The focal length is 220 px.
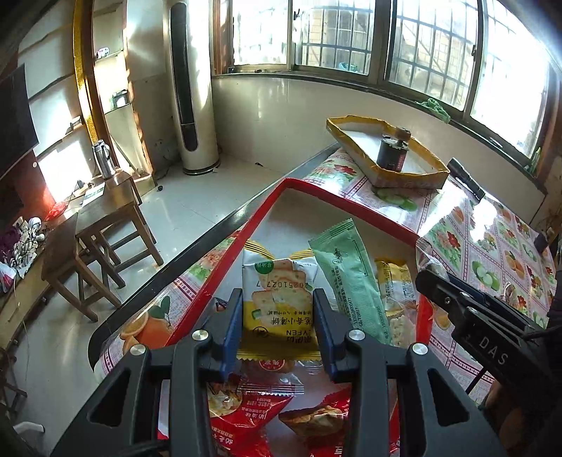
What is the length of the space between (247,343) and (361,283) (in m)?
0.10

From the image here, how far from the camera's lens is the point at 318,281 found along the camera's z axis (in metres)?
0.12

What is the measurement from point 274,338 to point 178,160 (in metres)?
2.23

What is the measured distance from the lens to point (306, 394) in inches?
5.03

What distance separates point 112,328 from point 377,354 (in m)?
0.28

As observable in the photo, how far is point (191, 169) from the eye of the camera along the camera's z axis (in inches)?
70.45

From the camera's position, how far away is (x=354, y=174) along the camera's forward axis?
354mm

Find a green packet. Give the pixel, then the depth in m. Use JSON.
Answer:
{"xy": [348, 274], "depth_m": 0.173}

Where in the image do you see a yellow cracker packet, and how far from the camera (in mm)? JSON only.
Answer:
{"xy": [278, 299], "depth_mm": 112}

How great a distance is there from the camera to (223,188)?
1669 mm

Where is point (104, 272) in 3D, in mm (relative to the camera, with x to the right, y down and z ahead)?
(-985, 193, 921)

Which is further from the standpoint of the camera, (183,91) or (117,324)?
(183,91)

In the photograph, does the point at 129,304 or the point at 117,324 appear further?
the point at 129,304

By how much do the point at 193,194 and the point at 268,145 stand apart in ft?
2.42

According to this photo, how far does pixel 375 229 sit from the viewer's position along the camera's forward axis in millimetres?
237

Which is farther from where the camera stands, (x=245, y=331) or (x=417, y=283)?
(x=417, y=283)

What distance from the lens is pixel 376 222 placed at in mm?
234

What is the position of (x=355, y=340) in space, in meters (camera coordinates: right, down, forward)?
(0.030, 0.039, 0.073)

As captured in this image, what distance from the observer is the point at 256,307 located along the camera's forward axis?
111 mm
